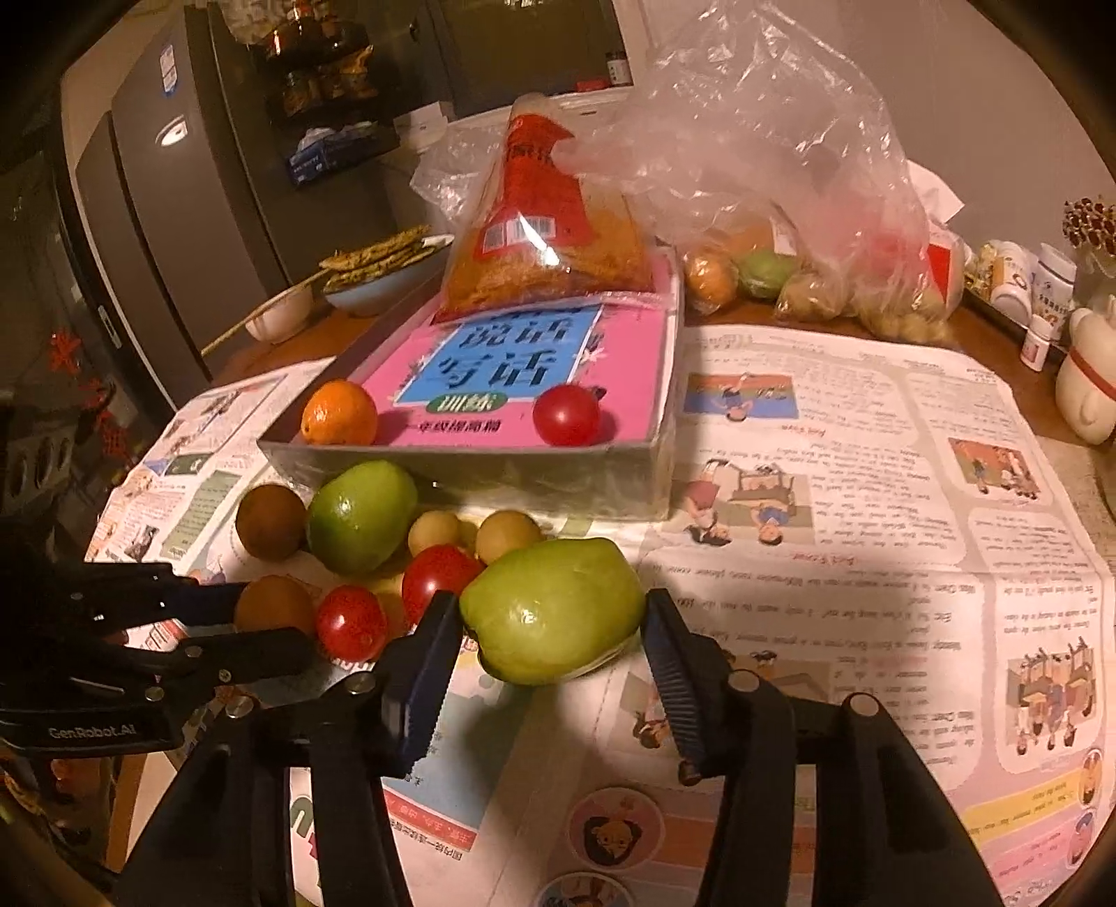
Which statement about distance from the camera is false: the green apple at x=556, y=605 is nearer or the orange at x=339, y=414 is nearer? The orange is nearer.
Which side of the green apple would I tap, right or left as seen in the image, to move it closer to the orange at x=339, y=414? Right.
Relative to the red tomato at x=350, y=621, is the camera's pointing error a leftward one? No.
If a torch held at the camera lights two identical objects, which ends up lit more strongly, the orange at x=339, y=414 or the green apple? The green apple.
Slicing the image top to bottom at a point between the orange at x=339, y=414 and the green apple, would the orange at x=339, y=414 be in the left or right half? Left.
